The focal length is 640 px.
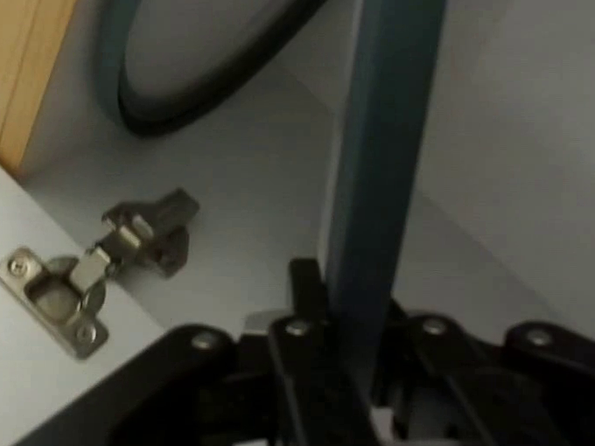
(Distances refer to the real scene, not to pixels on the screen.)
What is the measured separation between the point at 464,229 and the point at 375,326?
46.6cm

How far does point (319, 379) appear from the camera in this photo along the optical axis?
0.338 ft

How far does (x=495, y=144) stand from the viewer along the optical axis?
0.535m

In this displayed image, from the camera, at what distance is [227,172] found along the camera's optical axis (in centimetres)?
43.1

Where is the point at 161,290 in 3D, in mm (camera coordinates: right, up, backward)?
(-76, -38, -352)

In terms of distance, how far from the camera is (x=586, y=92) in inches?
19.15

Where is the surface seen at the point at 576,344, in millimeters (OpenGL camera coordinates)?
(51, -23, -126)

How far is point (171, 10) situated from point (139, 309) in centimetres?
15.2

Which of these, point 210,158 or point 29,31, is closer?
point 29,31

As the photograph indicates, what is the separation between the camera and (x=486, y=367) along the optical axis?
0.112m

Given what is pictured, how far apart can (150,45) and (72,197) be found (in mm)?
93

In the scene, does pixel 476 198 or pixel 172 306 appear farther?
pixel 476 198

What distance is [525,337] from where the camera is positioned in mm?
129

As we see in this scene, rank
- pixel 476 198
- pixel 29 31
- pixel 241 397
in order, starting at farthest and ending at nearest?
pixel 476 198 > pixel 29 31 > pixel 241 397

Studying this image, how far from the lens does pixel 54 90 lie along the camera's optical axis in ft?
0.928

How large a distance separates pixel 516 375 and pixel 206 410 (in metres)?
0.054

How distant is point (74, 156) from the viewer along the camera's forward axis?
346mm
